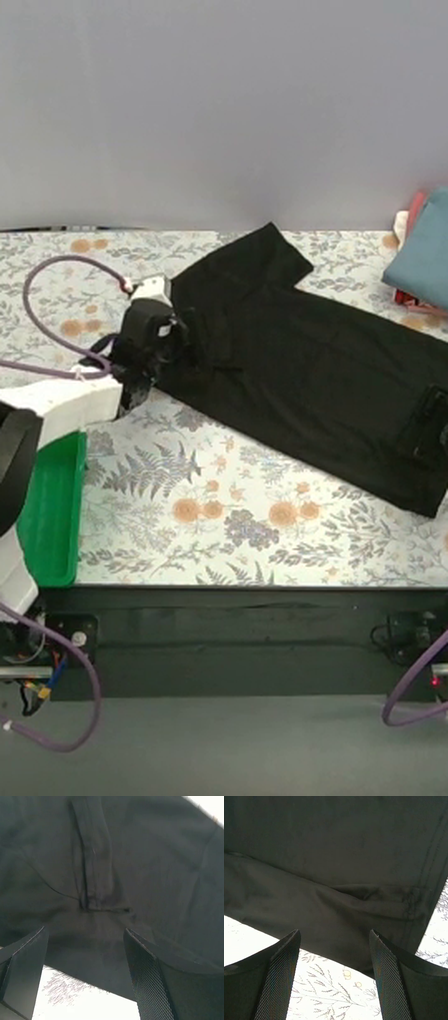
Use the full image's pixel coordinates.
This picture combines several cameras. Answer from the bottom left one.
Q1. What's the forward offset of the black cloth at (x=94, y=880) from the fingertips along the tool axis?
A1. Something like 9cm.

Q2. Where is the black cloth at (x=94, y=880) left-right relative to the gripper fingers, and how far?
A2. About 1cm right, I think.

